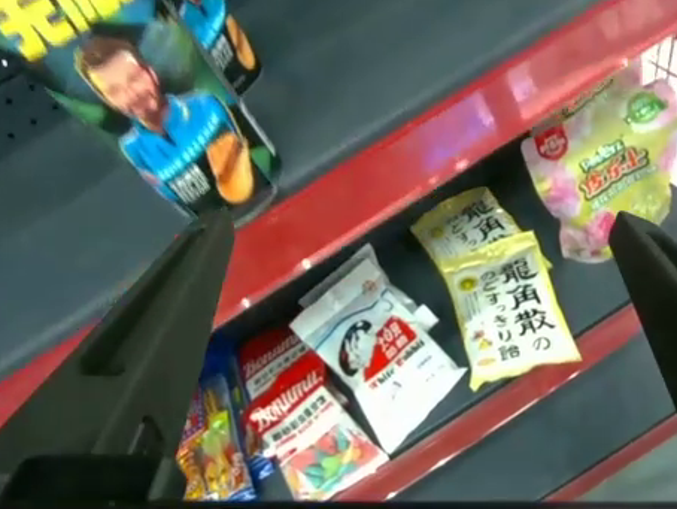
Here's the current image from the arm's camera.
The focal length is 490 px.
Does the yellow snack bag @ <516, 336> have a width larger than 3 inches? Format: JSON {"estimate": true}
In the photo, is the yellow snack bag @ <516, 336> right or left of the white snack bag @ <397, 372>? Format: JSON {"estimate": "right"}
